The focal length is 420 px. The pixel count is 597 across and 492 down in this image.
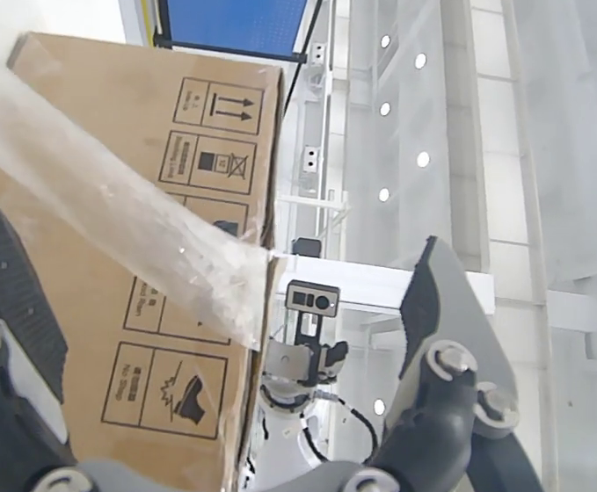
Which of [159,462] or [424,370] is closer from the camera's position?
[424,370]

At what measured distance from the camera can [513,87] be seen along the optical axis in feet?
19.076

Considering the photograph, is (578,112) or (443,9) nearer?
(578,112)

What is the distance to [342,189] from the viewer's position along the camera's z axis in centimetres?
727.0

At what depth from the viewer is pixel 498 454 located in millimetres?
82

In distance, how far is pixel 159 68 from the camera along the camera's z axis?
9.10 inches

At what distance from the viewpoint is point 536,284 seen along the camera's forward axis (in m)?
5.530

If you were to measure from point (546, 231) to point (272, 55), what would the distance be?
4.221 m

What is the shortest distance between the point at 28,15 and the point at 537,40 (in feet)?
22.208

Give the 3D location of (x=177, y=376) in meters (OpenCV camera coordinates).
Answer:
(-0.053, 0.058, 0.181)

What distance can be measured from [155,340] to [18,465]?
12.9 cm

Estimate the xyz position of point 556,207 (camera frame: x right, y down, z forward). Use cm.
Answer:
(303.3, -46.1, 545.8)

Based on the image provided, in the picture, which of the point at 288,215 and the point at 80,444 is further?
the point at 288,215

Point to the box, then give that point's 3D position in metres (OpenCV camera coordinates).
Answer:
(176, 374), at (-0.053, 0.057, 0.181)

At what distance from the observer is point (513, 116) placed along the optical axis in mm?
5776

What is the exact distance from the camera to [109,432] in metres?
0.170

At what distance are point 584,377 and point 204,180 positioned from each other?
5.885m

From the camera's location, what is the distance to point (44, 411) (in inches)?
2.93
